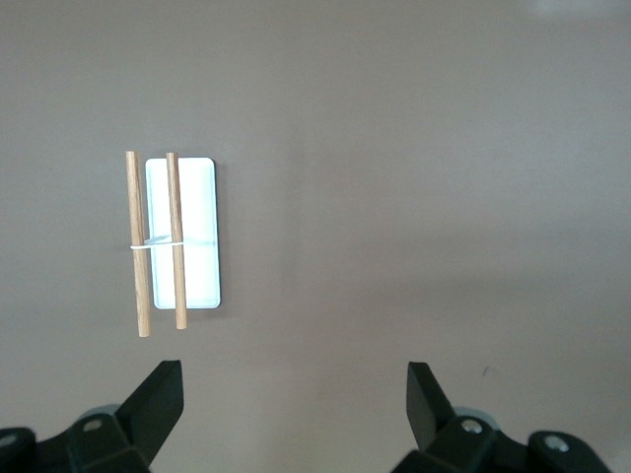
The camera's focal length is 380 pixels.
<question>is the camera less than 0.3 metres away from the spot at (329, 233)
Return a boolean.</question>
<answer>False</answer>
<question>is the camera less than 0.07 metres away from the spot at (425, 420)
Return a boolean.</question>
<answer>False</answer>
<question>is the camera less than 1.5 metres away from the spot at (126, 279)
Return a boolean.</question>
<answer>True</answer>
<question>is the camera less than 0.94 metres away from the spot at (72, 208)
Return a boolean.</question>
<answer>True</answer>
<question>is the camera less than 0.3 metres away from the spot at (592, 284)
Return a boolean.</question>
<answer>False</answer>
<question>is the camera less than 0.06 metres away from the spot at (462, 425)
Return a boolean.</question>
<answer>False</answer>
